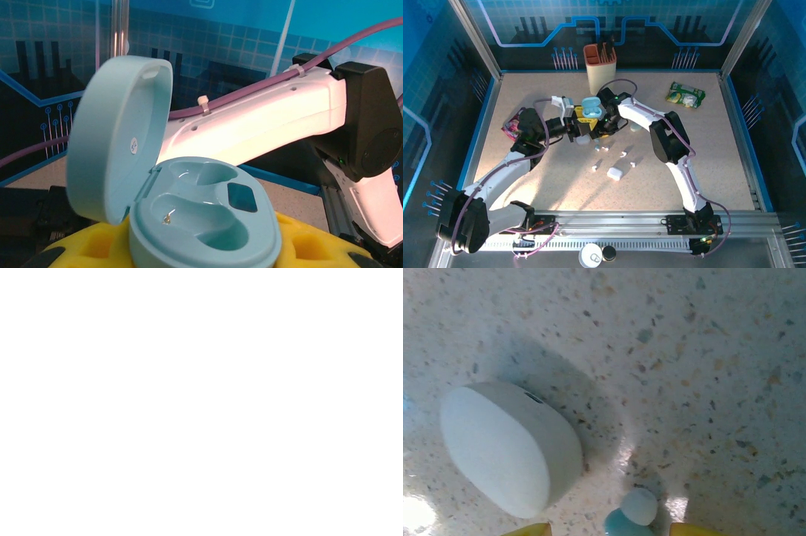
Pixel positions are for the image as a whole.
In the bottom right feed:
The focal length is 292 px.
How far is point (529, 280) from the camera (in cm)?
10.5
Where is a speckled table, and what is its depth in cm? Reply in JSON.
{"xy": [723, 361], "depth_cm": 7.9}
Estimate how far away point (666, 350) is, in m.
0.086
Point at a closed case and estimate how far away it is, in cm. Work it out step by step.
Location: (508, 445)
Opposite edges: (456, 388), (562, 495)
Apparent size = √((562 - 456)² + (495 - 388)²) = 151 px
Real size ≈ 5.5 cm
Depth = focal length · real size / apparent size = 292 · 5.5 / 151 = 10.6 cm
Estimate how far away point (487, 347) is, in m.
0.126
